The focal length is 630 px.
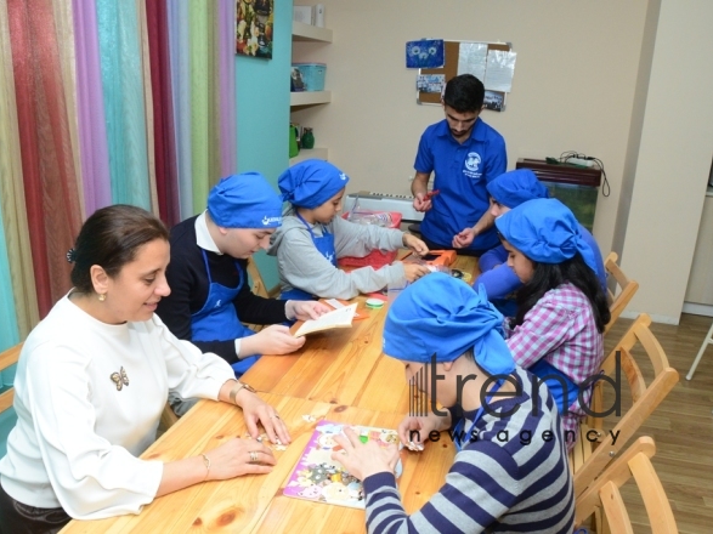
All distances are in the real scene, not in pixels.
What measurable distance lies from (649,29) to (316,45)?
7.99 feet

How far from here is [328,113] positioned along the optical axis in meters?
5.23

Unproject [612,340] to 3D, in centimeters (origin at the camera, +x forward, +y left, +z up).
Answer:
(419, -168, -48)

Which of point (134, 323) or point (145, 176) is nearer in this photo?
point (134, 323)

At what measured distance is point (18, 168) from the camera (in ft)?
6.77

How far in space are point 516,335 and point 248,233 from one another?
0.85 m

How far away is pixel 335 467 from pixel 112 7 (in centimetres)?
207

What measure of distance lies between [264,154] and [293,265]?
191cm

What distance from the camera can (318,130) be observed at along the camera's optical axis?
5293 mm

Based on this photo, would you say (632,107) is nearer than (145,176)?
No

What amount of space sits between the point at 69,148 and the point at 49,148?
0.07 m

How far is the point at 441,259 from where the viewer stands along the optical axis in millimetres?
2680

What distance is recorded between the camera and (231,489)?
1221 millimetres

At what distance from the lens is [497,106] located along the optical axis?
4.89m

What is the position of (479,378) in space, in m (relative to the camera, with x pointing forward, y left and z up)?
(1.17, -0.23, -0.20)

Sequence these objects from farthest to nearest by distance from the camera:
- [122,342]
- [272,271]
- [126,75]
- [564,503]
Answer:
[272,271]
[126,75]
[122,342]
[564,503]

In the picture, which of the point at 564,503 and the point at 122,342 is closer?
the point at 564,503

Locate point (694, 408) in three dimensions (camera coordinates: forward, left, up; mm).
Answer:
(3339, -1764, -739)

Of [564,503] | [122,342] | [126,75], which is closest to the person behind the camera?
[564,503]

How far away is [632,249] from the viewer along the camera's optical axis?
4458mm

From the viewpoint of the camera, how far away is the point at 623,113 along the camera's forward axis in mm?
4713

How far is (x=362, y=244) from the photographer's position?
9.08ft

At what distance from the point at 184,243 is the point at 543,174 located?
10.6 ft
